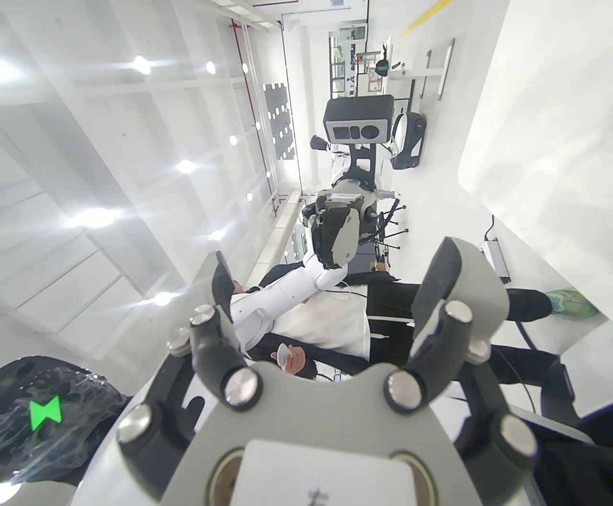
Using depth, how far is pixel 490,249 from pixel 240,79? (in meters) Round it. Answer in a sentence. Between pixel 490,249 and pixel 240,79, the distance is 6.3 metres.
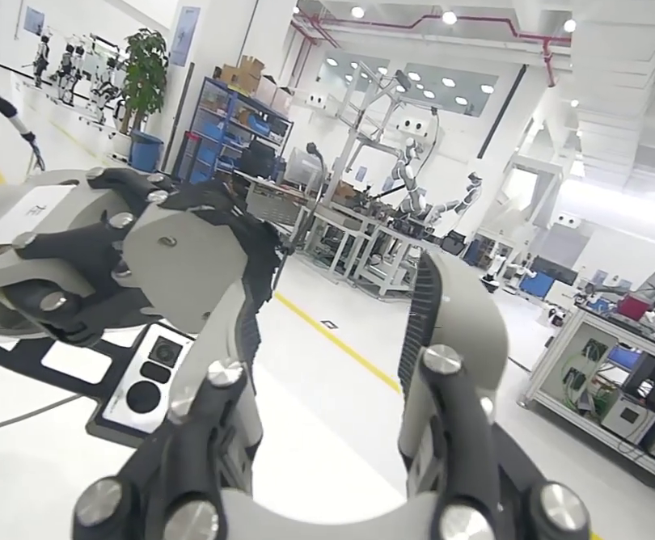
Using depth, how far is pixel 361,23 from pixel 375,246? (in meters) Round it. Answer in a sentence. Between pixel 361,23 and pixel 375,246, the distance is 4.6 metres.
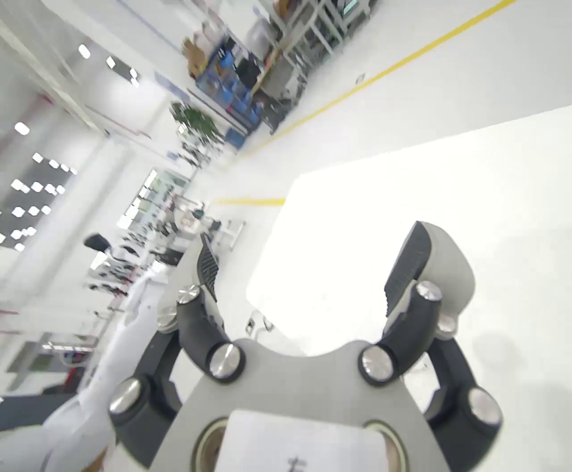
Using depth, how far is pixel 432,166 from pixel 447,360? (in meters) Round it. Answer in a sentence. Between pixel 432,166 and pixel 447,360, the distance is 0.5 metres.
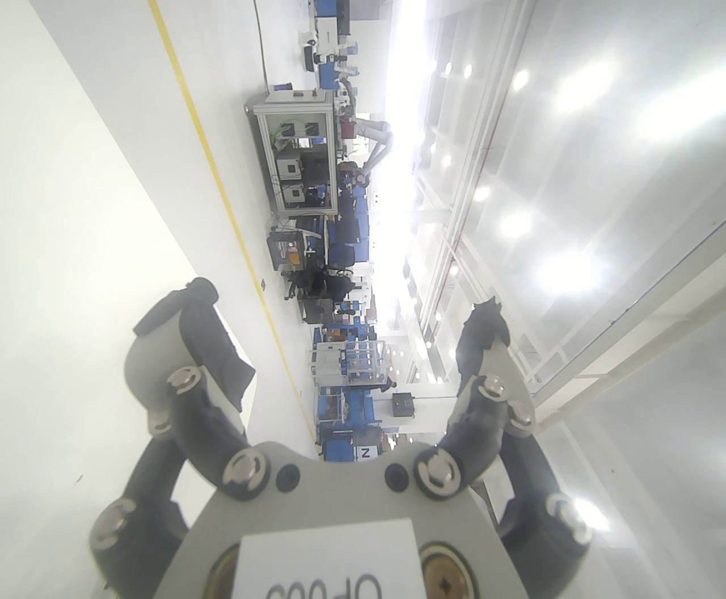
Using depth, how far is pixel 440,205 from pixel 612,251? (in meters) Round it. Answer in a sentence. Between pixel 440,205 and pixel 612,251, the distance is 3.8 metres.
